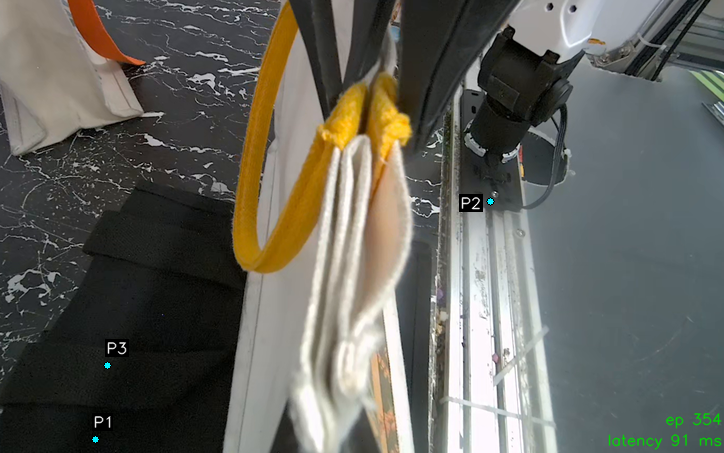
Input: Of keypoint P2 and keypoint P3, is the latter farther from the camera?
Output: no
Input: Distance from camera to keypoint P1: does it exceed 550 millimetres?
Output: no
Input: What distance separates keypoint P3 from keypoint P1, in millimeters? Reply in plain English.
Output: About 47 millimetres apart.
